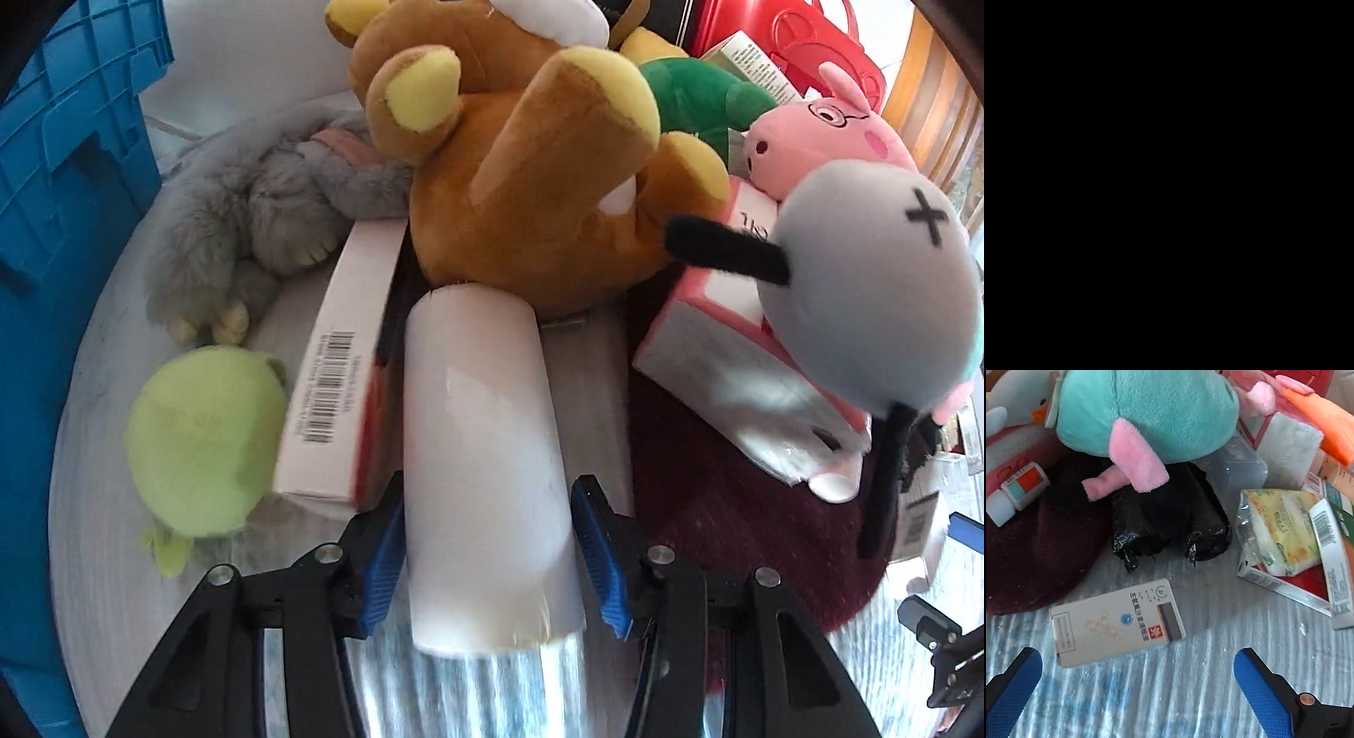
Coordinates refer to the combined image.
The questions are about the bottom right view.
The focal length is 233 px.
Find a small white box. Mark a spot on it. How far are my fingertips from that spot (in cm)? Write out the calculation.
Where the fingertips would meet: at (1139, 646), depth ~ 12.9 cm
Small white box: at (1116, 626), depth ~ 10.5 cm
Ahead = object depth - fingertip depth = 10.5 - 12.9 = -2.4 cm
Right of the fingertips ~ -1.1 cm
Down from the fingertips ~ -1.6 cm
Total distance = sqrt(ahead**2 + right**2 + down**2) = sqrt((-2.4)**2 + (-1.1)**2 + (-1.6)**2) = 3.1 cm
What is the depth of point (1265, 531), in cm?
11.8
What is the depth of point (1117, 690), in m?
0.119
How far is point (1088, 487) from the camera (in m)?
0.129
